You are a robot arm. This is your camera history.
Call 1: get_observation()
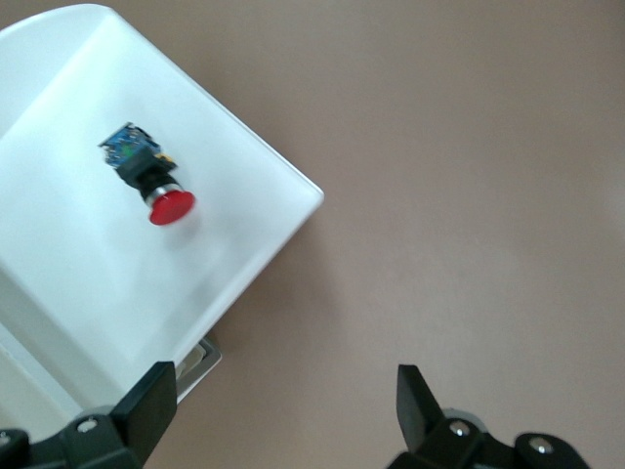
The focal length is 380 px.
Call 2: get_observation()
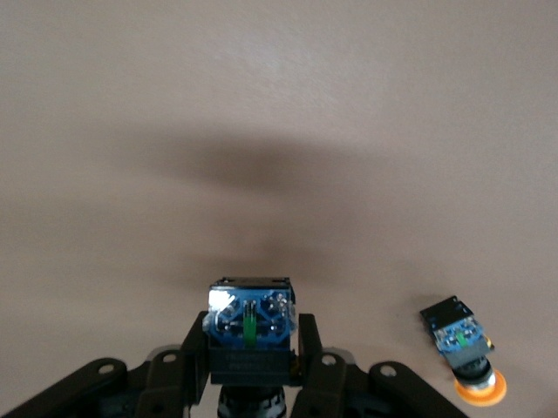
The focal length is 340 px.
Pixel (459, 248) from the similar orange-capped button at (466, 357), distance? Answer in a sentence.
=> They're about 8.4 centimetres apart.
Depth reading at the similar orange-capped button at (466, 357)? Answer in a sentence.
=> The similar orange-capped button at (466, 357) sits about 25.8 centimetres away.
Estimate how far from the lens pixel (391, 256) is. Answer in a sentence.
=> The depth is 26.8 centimetres.
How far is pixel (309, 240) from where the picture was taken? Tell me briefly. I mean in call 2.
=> Estimated at 26.4 centimetres.
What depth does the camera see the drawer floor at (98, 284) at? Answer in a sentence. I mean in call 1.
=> The drawer floor at (98, 284) sits about 32.5 centimetres away.
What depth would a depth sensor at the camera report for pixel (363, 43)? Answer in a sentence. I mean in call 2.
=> The depth is 22.6 centimetres.
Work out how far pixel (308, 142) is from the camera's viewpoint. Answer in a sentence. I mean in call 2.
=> The depth is 24.3 centimetres.
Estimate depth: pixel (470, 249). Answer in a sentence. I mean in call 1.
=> The camera is 43.3 centimetres from pixel (470, 249).
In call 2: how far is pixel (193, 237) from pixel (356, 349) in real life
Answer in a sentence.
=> The distance is about 16.9 centimetres.
